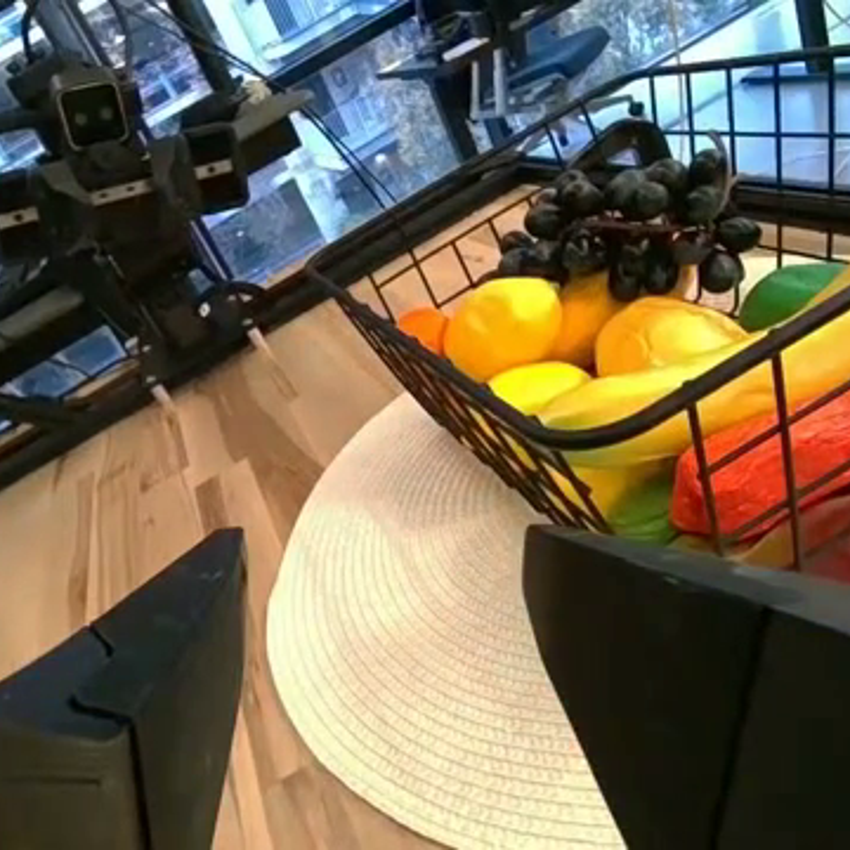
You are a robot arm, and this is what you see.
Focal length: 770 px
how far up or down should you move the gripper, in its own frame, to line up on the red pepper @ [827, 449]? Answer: down: 36mm
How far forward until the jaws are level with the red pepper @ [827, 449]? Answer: about 130mm
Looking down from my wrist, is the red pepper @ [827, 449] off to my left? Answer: no
